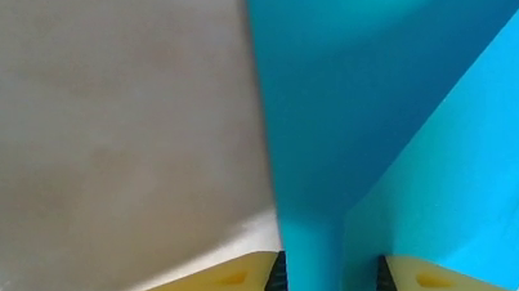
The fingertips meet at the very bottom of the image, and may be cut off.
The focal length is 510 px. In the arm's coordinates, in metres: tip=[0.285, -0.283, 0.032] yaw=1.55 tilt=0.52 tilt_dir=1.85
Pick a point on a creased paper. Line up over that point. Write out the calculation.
Creased paper: at (441, 10)
Where the gripper would land: (333, 278)
Offset right in the image ≈ 0.019 m
Offset up in the image ≈ 0.048 m
Image right, in the arm's axes = (cos(yaw), sin(yaw)) = (cos(1.55), sin(1.55)) = (0.021, 1.000)
Image up, in the arm's axes = (-sin(yaw), cos(yaw)) = (-1.000, 0.021)
Move = offset right × image right + offset up × image up = 0.019 × (0.021, 1.000) + 0.048 × (-1.000, 0.021) = (-0.048, 0.020) m
Target = tip + move = (0.285, -0.283) + (-0.048, 0.020) = (0.237, -0.263) m
Length of the move = √((-0.048)² + 0.020²) = 0.052 m
Already lined up (within 0.02 m)? 0.052 ≥ 0.02, so no
